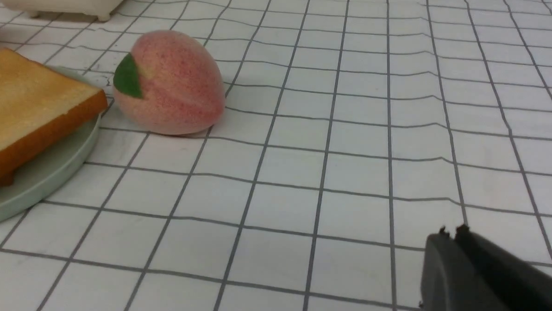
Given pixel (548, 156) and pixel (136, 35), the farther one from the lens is pixel (136, 35).
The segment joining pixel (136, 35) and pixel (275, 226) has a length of 303 mm.
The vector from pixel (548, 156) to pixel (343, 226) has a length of 170 mm.
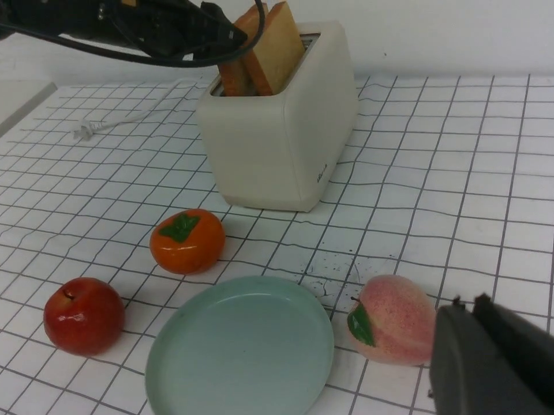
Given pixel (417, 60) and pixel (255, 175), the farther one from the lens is pixel (417, 60).
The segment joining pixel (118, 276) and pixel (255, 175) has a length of 217 mm.
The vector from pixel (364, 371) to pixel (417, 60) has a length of 542 mm.
